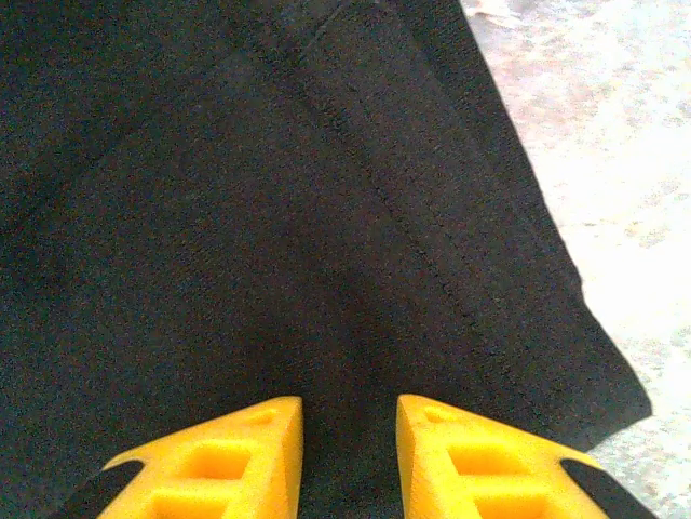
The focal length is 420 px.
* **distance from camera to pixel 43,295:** 94 millimetres
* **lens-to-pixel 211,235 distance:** 94 millimetres
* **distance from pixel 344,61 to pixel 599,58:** 56 millimetres
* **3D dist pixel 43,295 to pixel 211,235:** 41 millimetres
